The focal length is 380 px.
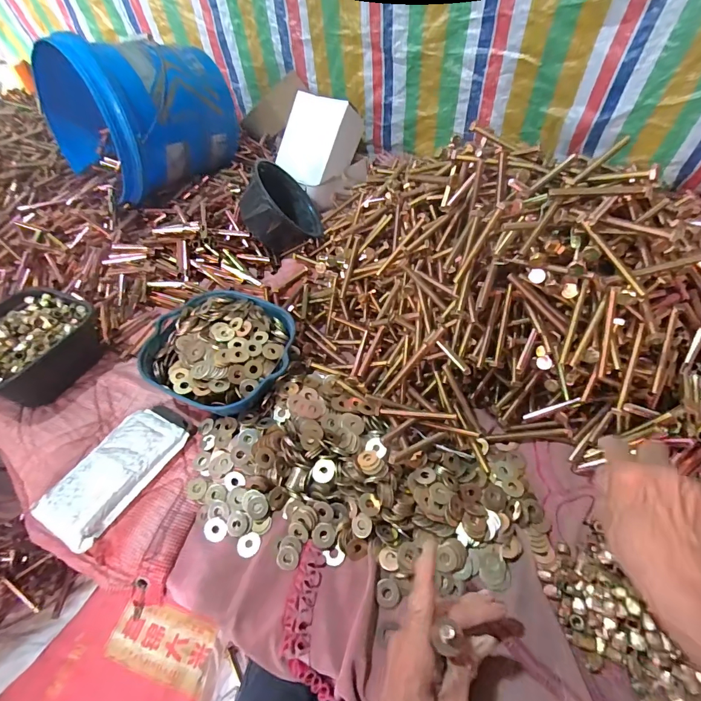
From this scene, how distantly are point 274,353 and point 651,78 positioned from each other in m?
0.807

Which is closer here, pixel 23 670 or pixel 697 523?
pixel 697 523

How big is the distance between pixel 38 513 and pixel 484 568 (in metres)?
0.501

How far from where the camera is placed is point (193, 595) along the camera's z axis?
412 millimetres

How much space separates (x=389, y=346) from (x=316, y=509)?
0.265 metres

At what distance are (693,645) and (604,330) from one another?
10.97 inches

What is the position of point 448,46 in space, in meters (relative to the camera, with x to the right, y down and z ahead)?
(0.198, -0.617, 0.779)

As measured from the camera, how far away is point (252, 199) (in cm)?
67.1

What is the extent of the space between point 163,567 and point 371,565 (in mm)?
226

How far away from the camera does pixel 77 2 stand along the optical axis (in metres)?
1.038

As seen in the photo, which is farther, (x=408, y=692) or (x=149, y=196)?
(x=149, y=196)

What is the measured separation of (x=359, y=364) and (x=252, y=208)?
0.353 metres

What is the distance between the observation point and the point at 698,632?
268 millimetres

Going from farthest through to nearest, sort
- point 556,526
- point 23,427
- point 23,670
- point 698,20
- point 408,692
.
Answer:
point 23,670 → point 698,20 → point 23,427 → point 556,526 → point 408,692

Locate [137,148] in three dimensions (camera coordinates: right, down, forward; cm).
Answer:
(-36.7, -34.8, 66.2)

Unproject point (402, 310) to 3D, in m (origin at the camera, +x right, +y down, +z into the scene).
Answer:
(0.076, -0.059, 0.562)

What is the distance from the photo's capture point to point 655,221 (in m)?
0.447

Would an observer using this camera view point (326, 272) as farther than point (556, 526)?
Yes

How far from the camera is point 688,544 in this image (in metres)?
0.300

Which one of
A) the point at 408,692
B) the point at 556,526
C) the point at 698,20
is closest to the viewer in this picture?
the point at 408,692

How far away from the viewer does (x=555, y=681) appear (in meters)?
0.350

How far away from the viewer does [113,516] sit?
1.447 feet

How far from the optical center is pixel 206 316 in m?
0.556
